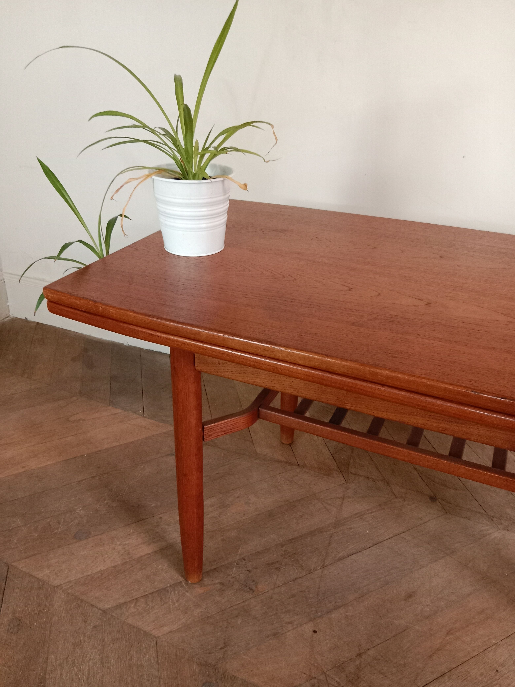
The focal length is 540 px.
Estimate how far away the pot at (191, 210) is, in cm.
86.1
